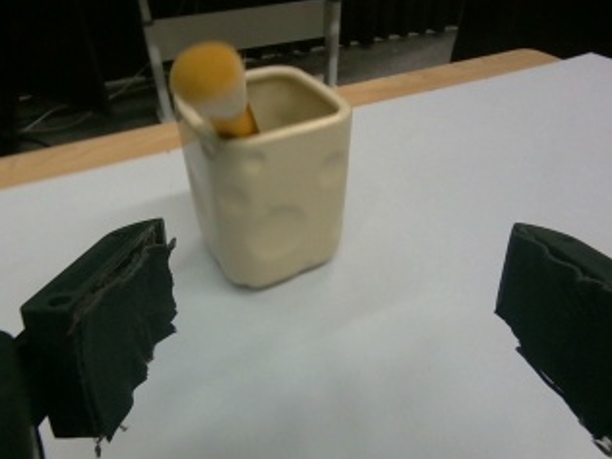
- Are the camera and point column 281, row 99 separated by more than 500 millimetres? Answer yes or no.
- no
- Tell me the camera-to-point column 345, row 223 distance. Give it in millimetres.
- 313 millimetres
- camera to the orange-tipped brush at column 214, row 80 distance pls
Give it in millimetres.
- 154 millimetres
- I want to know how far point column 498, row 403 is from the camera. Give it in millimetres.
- 211 millimetres
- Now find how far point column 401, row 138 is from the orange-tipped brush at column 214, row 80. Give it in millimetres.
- 285 millimetres
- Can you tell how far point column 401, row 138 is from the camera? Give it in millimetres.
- 407 millimetres
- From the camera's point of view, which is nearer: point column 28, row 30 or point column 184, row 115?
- point column 184, row 115
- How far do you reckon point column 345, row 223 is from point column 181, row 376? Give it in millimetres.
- 157 millimetres
